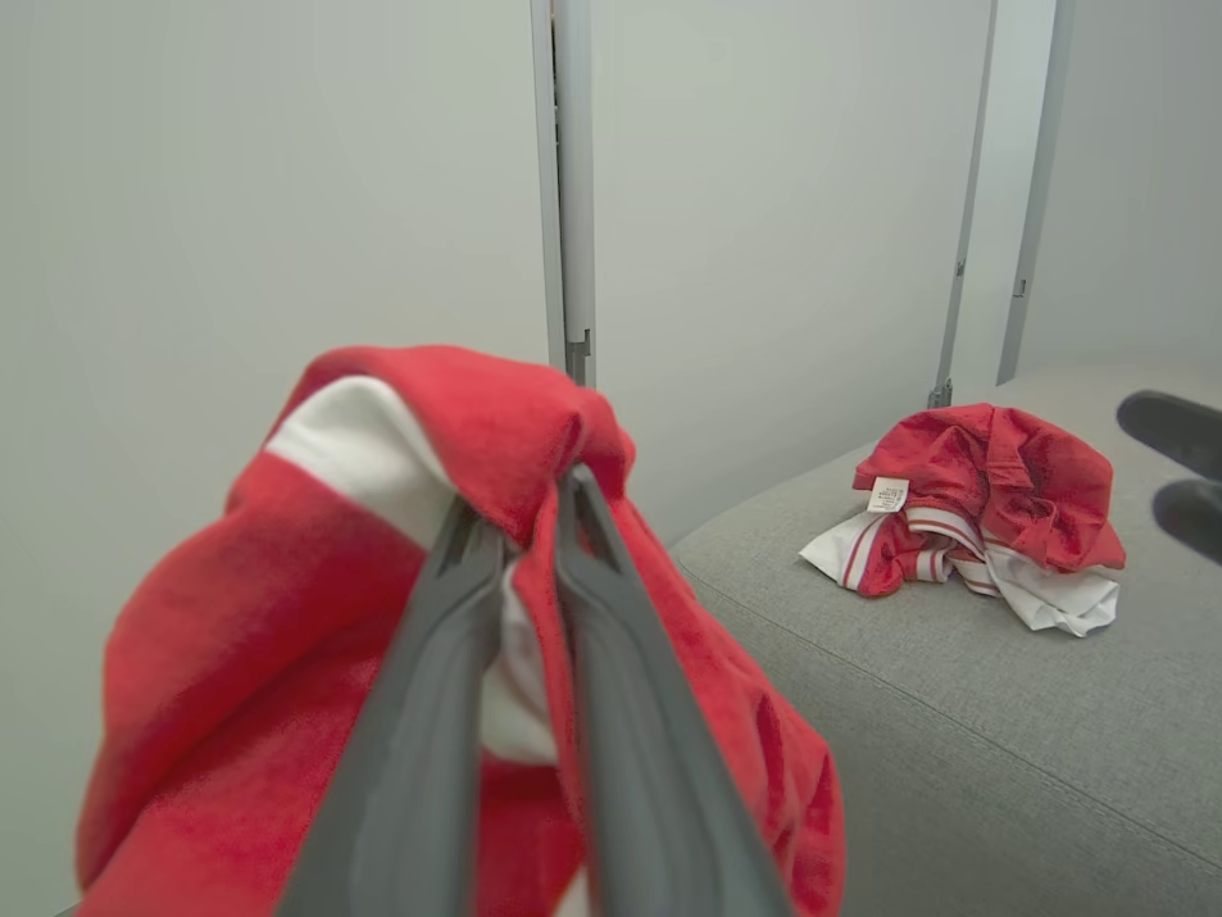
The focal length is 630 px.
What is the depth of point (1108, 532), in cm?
40.9
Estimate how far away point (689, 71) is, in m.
0.760
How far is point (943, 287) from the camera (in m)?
1.318
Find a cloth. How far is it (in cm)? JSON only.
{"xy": [1002, 527], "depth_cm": 42.9}
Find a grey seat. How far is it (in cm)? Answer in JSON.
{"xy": [1111, 773], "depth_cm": 32.6}
